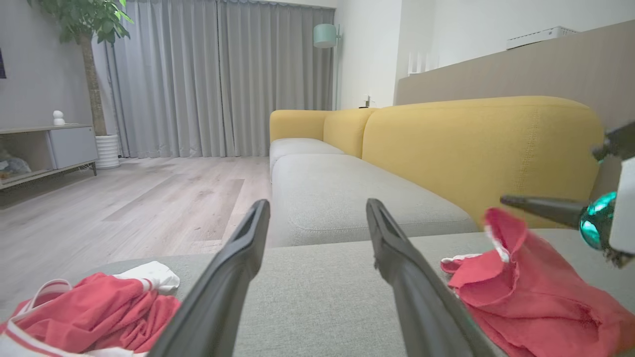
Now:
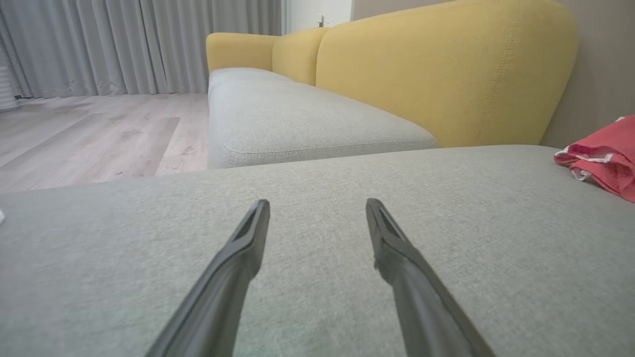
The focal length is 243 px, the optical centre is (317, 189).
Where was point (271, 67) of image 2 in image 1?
[322, 137]
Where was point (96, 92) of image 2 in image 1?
[178, 154]
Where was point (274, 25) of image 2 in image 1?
[326, 98]
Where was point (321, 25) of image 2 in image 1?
[367, 103]
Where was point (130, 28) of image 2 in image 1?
[211, 106]
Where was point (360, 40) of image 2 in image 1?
[402, 125]
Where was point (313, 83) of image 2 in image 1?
[360, 155]
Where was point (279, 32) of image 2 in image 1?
[330, 104]
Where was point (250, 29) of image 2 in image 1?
[305, 104]
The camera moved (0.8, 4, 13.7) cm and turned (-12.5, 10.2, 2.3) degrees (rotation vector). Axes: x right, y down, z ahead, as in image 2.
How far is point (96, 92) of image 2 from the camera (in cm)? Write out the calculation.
Same point in image 1: (178, 154)
Lens distortion: too large to triangulate
Depth by eye ≈ 270.8 cm
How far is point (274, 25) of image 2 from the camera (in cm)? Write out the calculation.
Same point in image 1: (326, 98)
Lens distortion: small
Corrected for the turn = (326, 98) rotated by (12.5, -10.2, -2.3) degrees = (275, 30)
Parallax in y = 30 − 25 = 5 px, too small to triangulate
Depth by eye ≈ 312.3 cm
